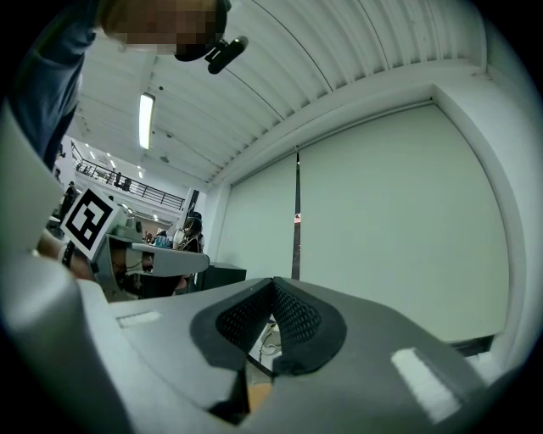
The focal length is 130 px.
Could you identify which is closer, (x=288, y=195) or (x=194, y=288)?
(x=194, y=288)

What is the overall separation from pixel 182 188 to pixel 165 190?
830 millimetres

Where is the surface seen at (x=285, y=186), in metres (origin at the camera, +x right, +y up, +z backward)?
(0.157, 0.361, -1.581)

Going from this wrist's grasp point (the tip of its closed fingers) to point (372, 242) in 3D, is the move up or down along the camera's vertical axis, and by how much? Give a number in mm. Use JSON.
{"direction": "down", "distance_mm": 144}

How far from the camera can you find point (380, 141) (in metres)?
0.874

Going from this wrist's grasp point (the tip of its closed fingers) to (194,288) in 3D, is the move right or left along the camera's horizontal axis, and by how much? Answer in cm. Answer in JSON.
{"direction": "left", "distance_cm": 57.7}

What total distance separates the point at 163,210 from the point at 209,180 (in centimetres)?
399.0

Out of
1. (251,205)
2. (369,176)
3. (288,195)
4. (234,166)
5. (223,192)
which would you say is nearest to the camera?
(369,176)

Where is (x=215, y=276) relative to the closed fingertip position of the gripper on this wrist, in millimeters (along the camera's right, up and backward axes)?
(-417, -402, -736)

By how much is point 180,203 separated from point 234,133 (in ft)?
17.963

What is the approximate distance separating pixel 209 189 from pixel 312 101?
305.4 cm

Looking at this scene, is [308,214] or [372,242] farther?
[308,214]

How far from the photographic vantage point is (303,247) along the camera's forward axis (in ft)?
3.850

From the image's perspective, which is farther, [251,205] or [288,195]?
[251,205]

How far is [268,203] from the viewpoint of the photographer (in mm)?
1712

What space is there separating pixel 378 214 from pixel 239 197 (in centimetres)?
212.3

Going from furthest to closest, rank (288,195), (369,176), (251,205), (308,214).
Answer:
(251,205) → (288,195) → (308,214) → (369,176)

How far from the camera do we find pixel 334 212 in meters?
1.061

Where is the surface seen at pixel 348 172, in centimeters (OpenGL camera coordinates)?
(69.4, 39.1, -105.6)

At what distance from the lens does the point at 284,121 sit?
60.19 inches

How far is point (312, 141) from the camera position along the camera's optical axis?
1.443 meters

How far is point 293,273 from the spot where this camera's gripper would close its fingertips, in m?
1.185

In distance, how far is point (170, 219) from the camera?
5208mm

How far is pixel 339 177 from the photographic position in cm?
110.7

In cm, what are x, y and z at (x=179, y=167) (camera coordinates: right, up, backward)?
(-229.9, 116.8, -265.1)

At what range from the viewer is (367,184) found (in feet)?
2.978

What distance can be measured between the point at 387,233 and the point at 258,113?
195.1 cm
